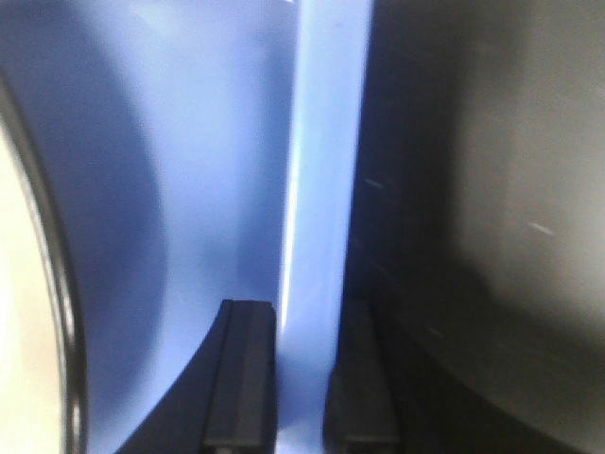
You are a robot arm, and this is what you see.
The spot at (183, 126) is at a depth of 0.12 metres.
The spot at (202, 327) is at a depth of 0.13 metres.
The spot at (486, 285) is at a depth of 0.12 metres.
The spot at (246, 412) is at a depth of 0.07 metres.
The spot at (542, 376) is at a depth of 0.11 metres.
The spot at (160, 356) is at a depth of 0.13 metres.
